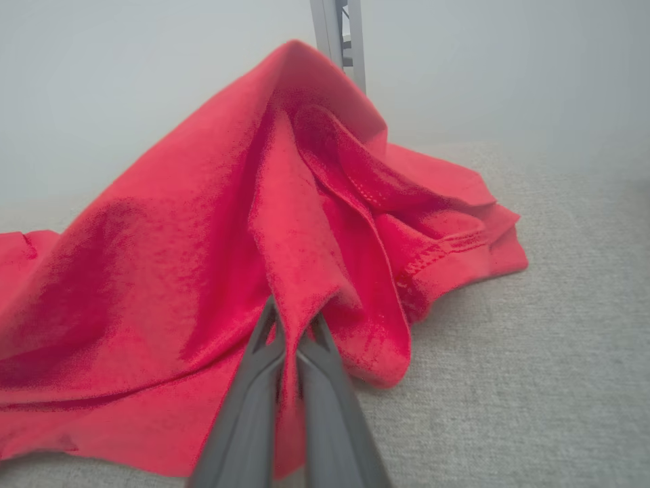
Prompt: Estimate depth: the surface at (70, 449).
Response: 12.0 cm.

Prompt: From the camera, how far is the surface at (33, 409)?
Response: 12.4 cm.

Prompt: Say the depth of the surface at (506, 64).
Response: 54.4 cm.

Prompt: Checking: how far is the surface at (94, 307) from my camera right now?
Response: 11.7 cm.

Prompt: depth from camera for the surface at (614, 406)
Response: 12.8 cm.

